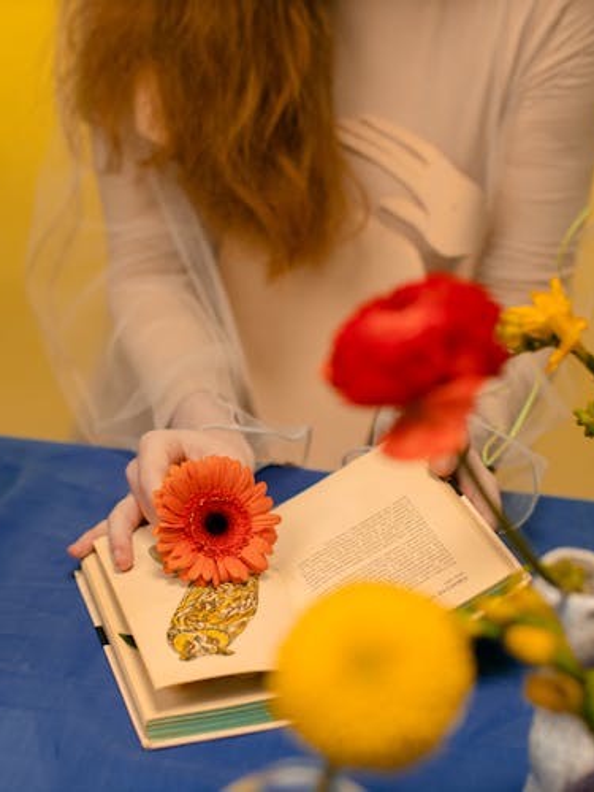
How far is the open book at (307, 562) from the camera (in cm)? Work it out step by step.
Opposite edges: (107, 662), (498, 536)
Actual size ≈ 28.5 cm
Apparent size = √((498 − 107)² + (662 − 536)²) = 411 px
Focal length ≈ 1200 px
Depth = focal length × actual size ÷ apparent size = 1200 × 28.5 ÷ 411 = 83.2 cm
